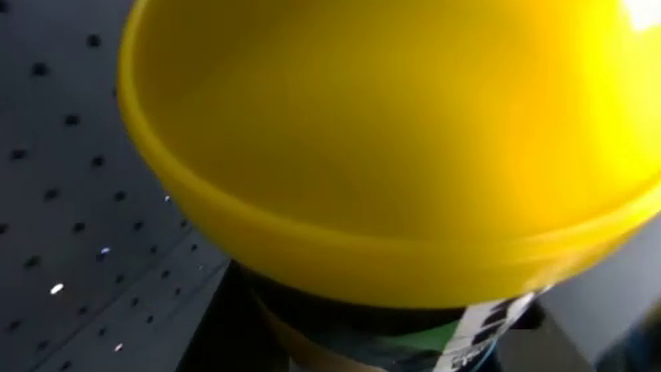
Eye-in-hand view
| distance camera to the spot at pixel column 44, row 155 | 20.0 centimetres |
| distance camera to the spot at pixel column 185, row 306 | 30.0 centimetres |
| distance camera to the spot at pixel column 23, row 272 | 20.8 centimetres |
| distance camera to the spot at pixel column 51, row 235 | 21.3 centimetres |
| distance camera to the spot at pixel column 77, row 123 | 20.9 centimetres |
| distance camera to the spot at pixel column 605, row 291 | 28.0 centimetres |
